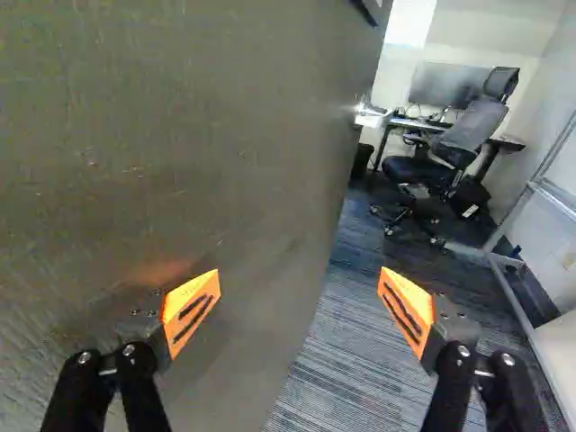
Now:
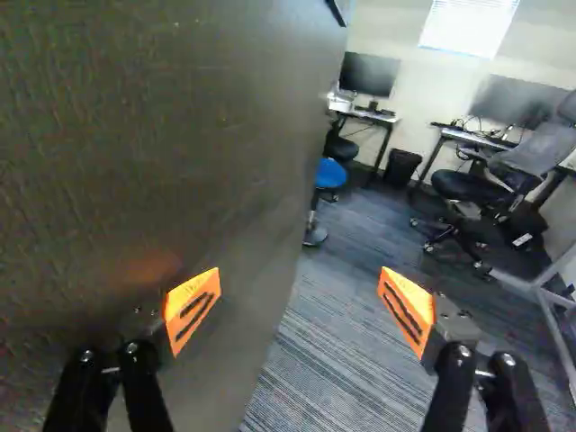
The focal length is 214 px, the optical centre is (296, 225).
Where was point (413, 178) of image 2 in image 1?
[369, 167]
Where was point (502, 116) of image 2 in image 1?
[438, 100]
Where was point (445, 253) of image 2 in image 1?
[403, 234]
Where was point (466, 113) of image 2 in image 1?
[406, 101]
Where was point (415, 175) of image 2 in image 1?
[370, 163]
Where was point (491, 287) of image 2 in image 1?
[448, 259]
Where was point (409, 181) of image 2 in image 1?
[365, 170]
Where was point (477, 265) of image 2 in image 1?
[433, 240]
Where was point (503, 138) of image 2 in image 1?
[441, 120]
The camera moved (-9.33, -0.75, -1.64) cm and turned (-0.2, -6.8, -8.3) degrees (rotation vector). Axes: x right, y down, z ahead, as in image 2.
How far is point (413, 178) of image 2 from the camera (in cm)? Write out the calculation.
Match in image 1: (369, 167)
Lens distortion: small
Corrected for the turn = (369, 167) rotated by (0.2, 6.8, 8.3) degrees = (407, 177)
Disparity in x = 407 - 413 = -6 px, too small to triangulate
Estimated depth ≈ 277.6 cm
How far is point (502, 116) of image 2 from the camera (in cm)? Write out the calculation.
Match in image 1: (438, 100)
Lens distortion: too large to triangulate
Estimated depth ≈ 203.4 cm
